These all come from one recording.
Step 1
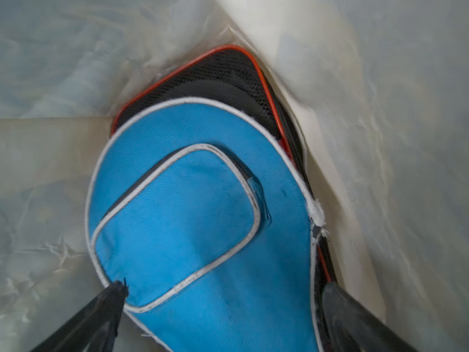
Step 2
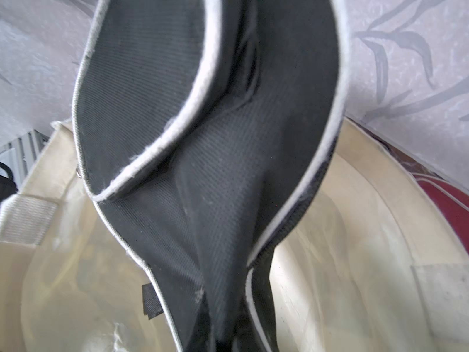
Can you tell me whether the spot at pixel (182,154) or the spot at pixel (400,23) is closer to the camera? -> the spot at pixel (182,154)
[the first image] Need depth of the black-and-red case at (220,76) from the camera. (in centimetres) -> 15.2 centimetres
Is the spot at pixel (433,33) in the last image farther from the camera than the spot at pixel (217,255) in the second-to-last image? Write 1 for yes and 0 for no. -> 1
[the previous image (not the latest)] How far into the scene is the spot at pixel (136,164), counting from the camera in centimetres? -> 15.4 centimetres
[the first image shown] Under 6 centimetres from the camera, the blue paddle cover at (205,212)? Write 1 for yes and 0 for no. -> 0
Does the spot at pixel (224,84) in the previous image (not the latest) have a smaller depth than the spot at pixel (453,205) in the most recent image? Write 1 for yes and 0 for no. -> 1
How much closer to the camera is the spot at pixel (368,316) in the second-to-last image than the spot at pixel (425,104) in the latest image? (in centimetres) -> 34.8 centimetres
